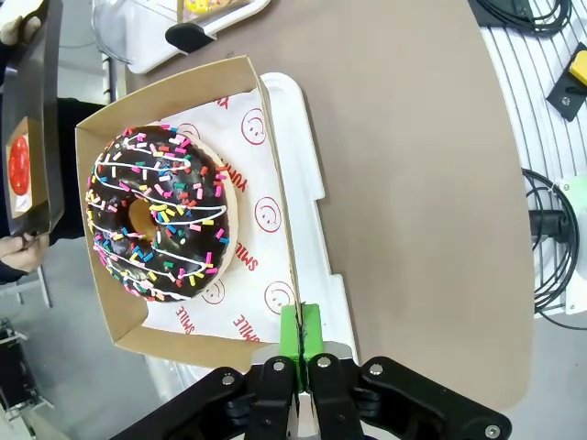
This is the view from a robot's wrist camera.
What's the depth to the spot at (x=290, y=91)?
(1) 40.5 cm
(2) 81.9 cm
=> (1)
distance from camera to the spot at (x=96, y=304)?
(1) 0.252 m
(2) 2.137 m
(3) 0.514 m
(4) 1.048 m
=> (2)
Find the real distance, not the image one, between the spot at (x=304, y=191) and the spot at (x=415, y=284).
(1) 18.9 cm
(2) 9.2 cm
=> (1)
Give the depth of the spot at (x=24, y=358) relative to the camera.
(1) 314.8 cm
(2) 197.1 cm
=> (1)
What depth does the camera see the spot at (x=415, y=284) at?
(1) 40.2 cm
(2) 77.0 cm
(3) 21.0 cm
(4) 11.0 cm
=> (1)
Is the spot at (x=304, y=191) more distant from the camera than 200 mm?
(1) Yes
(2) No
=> (1)
